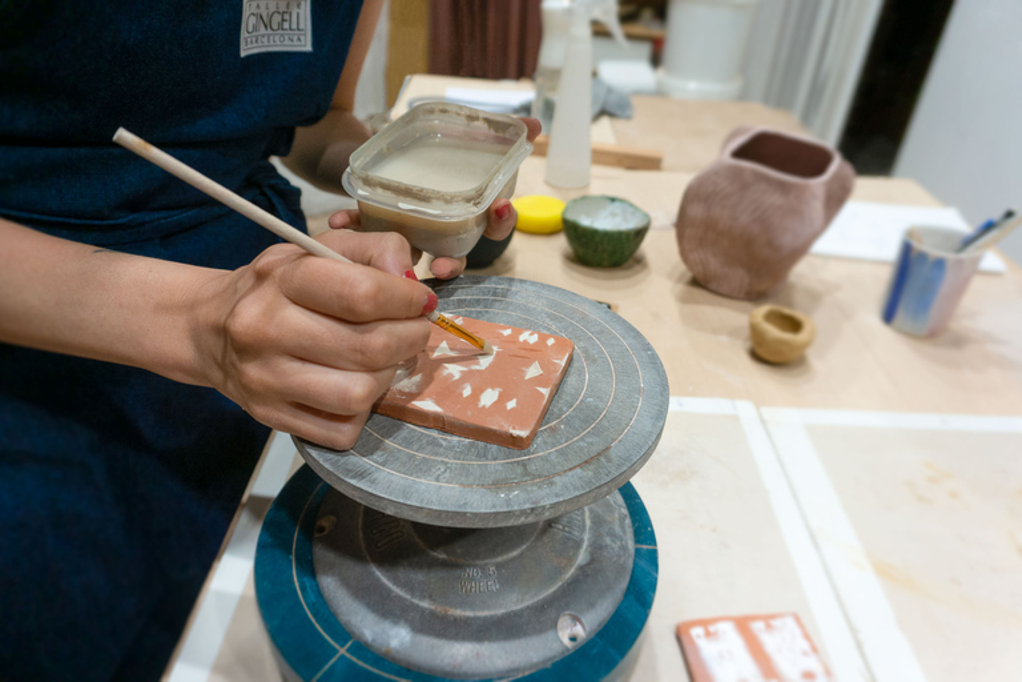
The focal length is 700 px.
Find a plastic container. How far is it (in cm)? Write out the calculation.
Pixel: (437, 175)
Endpoints: (358, 208), (526, 137)
Apparent size = √((526 - 358)² + (208 - 137)²) = 182 px
True size ≈ 10.1 cm
Distance from the camera = focal length · true size / apparent size = 700 · 10.1 / 182 = 38.8 cm
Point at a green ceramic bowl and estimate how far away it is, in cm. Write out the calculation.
Pixel: (604, 229)
Endpoints: (564, 224), (644, 235)
Apparent size = √((644 - 564)² + (235 - 224)²) = 81 px
True size ≈ 7.4 cm
Distance from the camera = focal length · true size / apparent size = 700 · 7.4 / 81 = 64.0 cm
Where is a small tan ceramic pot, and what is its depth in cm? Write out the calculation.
Pixel: (759, 209)
Endpoints: (693, 276), (824, 144)
Apparent size = √((824 - 693)² + (276 - 144)²) = 186 px
True size ≈ 17.4 cm
Distance from the camera = focal length · true size / apparent size = 700 · 17.4 / 186 = 65.5 cm
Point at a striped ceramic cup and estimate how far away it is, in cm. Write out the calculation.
Pixel: (928, 280)
Endpoints: (905, 332), (949, 228)
Apparent size = √((949 - 905)² + (332 - 228)²) = 113 px
True size ≈ 10.9 cm
Distance from the camera = focal length · true size / apparent size = 700 · 10.9 / 113 = 67.5 cm
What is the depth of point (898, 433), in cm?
58.5
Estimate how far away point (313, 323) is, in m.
0.344
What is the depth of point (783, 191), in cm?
62.5
